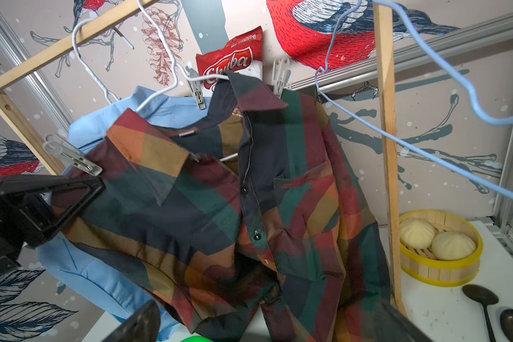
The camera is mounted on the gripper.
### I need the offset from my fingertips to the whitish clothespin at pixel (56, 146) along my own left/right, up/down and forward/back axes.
22.1 cm left, 2.4 cm up, 15.5 cm forward

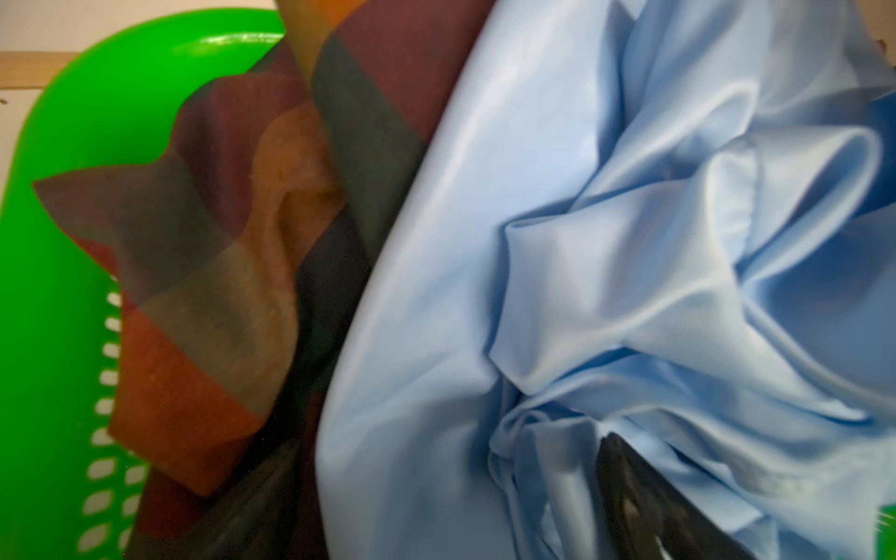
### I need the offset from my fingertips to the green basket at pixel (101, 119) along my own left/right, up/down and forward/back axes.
11.8 cm left, 8.4 cm up, 5.6 cm forward

